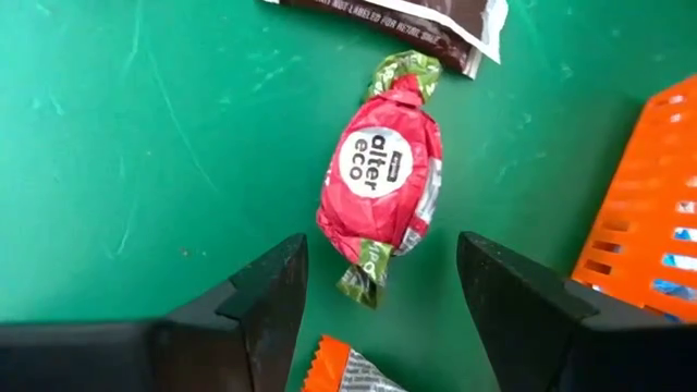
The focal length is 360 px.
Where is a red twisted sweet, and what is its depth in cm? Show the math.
Pixel: (380, 179)
Edge pixels: (348, 296), (421, 54)
Apparent span = √((421 - 348)² + (296 - 54)²) = 253 px
True span ≈ 7.4 cm
Depth = focal length × true span / apparent span = 360 × 7.4 / 253 = 10.5 cm
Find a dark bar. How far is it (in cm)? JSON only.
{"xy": [403, 16], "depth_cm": 10.5}
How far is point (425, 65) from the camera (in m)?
0.10
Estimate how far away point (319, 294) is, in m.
0.12
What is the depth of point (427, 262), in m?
0.12
